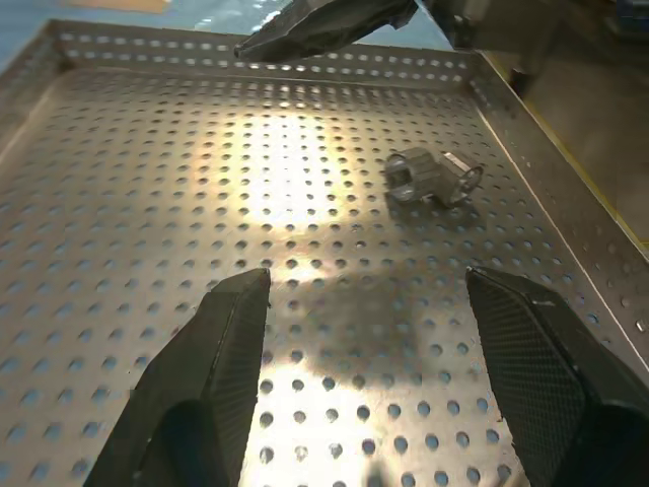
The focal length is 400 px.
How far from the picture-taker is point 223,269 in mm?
226

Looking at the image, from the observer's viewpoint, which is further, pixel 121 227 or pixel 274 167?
pixel 274 167

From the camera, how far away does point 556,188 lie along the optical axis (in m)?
0.287

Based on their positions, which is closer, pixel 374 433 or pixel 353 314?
pixel 374 433

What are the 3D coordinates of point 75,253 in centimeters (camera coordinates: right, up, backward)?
(-14.2, -0.4, -21.8)

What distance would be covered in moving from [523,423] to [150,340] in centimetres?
17.2

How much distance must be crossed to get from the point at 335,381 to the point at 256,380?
111 millimetres

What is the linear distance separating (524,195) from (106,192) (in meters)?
0.299

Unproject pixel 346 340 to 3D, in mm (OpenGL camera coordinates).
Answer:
(9, -49, -205)

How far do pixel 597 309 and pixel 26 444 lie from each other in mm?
303

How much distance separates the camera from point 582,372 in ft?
0.199

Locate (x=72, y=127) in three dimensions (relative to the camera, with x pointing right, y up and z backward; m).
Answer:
(-0.191, 0.089, -0.288)

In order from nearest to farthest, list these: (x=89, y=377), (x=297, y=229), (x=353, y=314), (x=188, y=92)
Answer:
(x=89, y=377), (x=353, y=314), (x=297, y=229), (x=188, y=92)

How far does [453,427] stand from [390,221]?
133mm

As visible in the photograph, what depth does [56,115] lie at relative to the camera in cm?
29.5

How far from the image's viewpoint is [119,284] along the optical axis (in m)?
0.210

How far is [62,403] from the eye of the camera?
168mm

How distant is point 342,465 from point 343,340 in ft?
0.191

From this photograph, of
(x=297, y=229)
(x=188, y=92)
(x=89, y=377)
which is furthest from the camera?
(x=188, y=92)

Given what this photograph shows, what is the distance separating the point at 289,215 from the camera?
0.262m

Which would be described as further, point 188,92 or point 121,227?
point 188,92

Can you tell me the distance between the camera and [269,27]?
0.158 metres

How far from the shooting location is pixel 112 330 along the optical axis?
0.632 ft
